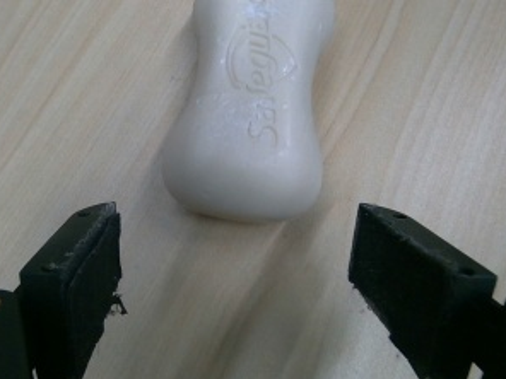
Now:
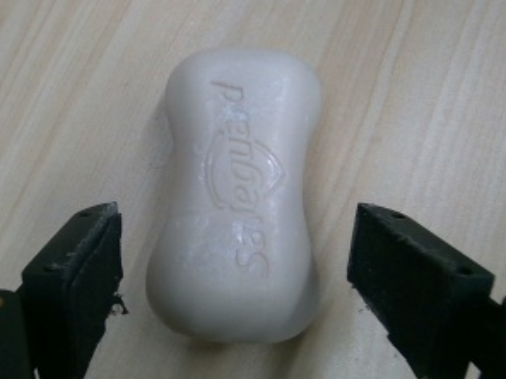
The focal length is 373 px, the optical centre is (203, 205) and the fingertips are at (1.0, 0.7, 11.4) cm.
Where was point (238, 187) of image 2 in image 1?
[255, 72]
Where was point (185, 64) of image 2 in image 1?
out of view
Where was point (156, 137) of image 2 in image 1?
[180, 54]
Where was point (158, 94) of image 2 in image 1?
[184, 17]
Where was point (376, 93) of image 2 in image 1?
[385, 31]
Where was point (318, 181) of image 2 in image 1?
[326, 100]
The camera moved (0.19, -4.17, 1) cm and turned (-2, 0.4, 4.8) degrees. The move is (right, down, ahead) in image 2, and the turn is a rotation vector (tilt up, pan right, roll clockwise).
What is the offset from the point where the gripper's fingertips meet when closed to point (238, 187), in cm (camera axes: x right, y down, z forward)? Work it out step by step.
Same point in image 1: (255, 72)
Lens distortion: small
Corrected for the turn = (255, 72) rotated by (2, -0.4, -4.8) degrees = (241, 53)
Disparity in y = 53 - 187 = -134 px
Pixels from centre = 53 - 205 = -152 px
Depth = (focal length * move down - pixels from centre * move ahead) / disparity = (373 * (-4.17) - (-152) * 1) / (-134) = (-1555.41 - (-152)) / (-134) = -1403.41 / (-134) = 10.5 cm
Right of the camera = (x - centre x) * depth / focal length = (238 - 203) * 10.5 / 373 = 1.0 cm
Down from the camera = (y - centre y) * depth / focal length = (187 - 205) * 10.5 / 373 = -0.5 cm
Offset = (right, down, depth) - fingertips = (1.0, -0.5, 10.5) - (1.0, 0.7, 11.4) = (0.0, -1.2, -0.9) cm
Would the fingertips close on that exact spot? maybe
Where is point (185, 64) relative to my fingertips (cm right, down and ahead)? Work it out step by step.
Same point in image 1: out of view, so can't triangulate
Estimated depth ≈ 12.0 cm
Right of the camera = (x - centre x) * depth / focal length = (185 - 203) * 12.0 / 373 = -0.6 cm
Down from the camera = (y - centre y) * depth / focal length = (64 - 205) * 12.0 / 373 = -4.5 cm
Offset = (right, down, depth) - fingertips = (-0.6, -4.5, 12.0) - (1.0, 0.7, 11.4) = (-1.6, -5.2, 0.6) cm
Would the fingertips close on that exact spot? no
